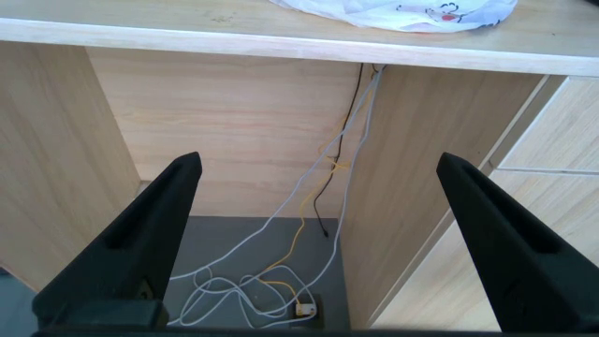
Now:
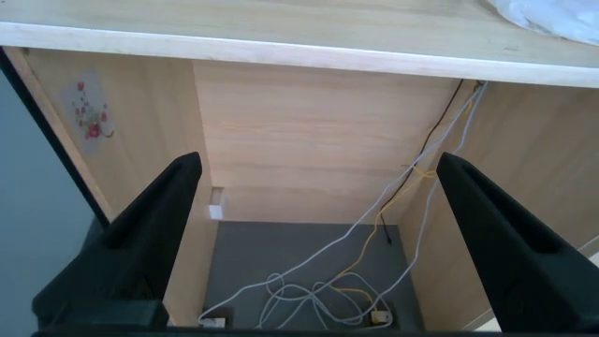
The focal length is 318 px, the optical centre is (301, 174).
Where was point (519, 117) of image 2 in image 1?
[400, 105]
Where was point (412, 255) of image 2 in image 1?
[343, 248]
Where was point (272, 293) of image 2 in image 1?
[198, 286]
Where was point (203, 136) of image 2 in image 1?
[119, 129]
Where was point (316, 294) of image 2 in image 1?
[242, 287]
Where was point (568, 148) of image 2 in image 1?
[425, 134]
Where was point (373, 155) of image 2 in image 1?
[293, 147]
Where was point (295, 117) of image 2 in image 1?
[203, 109]
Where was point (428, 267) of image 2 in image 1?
[351, 260]
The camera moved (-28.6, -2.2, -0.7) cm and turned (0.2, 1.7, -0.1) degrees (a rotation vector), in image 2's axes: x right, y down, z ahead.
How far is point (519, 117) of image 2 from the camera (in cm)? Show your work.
In image 1: (400, 105)
Lens distortion: small
With the camera's turn undone = (400, 105) rotated by (-0.2, -1.7, 0.1) degrees = (390, 107)
Shift in x = 390 - 519 = -129 px
Pixels from centre = 390 - 301 = 89 px
Depth = (focal length * move right - pixels from centre * move ahead) / shift = (318 * (-28.6) - 89 * (-0.7)) / (-129) = (-9094.8 - (-62.3)) / (-129) = -9032.5 / (-129) = 70.0 cm
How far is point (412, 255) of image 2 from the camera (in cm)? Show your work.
In image 1: (343, 248)
Lens distortion: small
With the camera's turn undone = (343, 248) rotated by (-0.2, -1.7, 0.1) degrees = (333, 249)
Shift in x = 333 - 412 = -79 px
Pixels from centre = 333 - 301 = 32 px
Depth = (focal length * move right - pixels from centre * move ahead) / shift = (318 * (-28.6) - 32 * (-0.7)) / (-79) = (-9094.8 - (-22.4)) / (-79) = -9072.4 / (-79) = 114.8 cm
